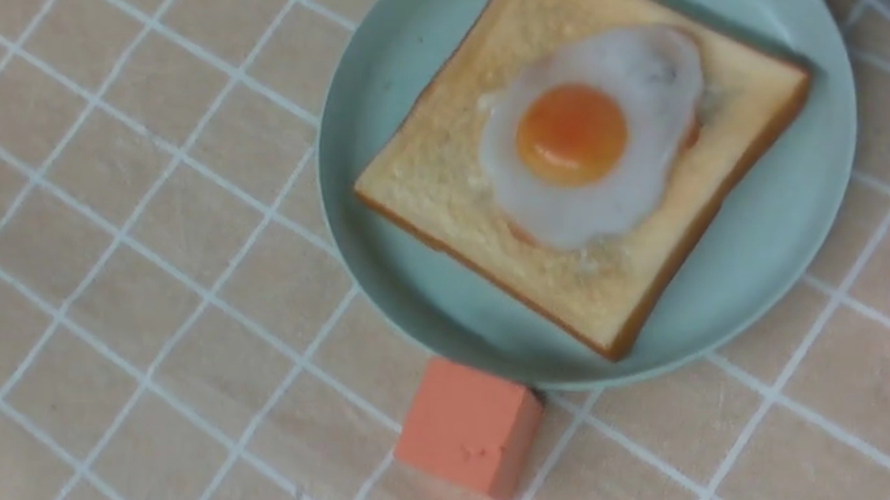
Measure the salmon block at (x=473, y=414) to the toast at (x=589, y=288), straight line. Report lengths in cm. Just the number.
6.0
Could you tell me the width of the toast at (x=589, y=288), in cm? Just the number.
11.3
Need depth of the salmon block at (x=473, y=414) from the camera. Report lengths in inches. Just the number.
14.9
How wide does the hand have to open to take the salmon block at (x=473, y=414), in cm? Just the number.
4.1
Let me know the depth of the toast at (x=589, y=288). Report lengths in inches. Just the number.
15.6
